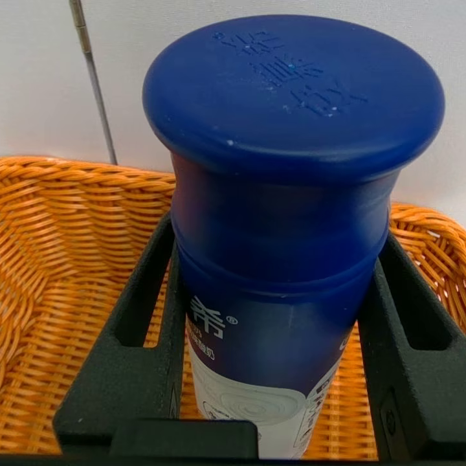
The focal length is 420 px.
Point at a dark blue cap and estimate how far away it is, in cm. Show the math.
Pixel: (293, 99)
Edge pixels: (143, 96), (443, 104)
Size in the image = √((443 - 143)² + (104 - 96)²) = 300 px
True size ≈ 4.9 cm
Depth = focal length · true size / size in the image = 420 · 4.9 / 300 = 6.9 cm
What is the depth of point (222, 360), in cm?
9.9
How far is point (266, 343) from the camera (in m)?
0.090
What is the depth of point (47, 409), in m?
0.240
